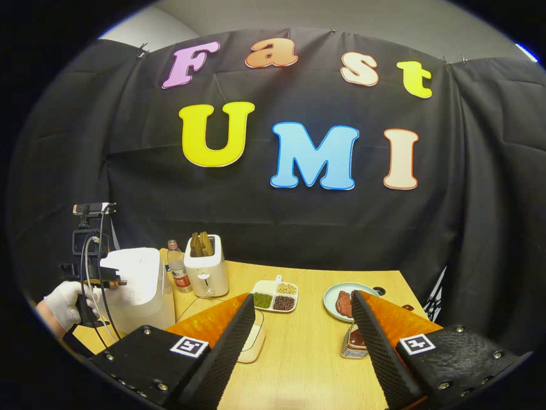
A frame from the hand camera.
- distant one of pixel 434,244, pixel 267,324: pixel 434,244
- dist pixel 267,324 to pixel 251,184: 583mm
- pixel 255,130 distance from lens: 754mm
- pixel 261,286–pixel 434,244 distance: 802mm
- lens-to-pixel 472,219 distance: 522mm
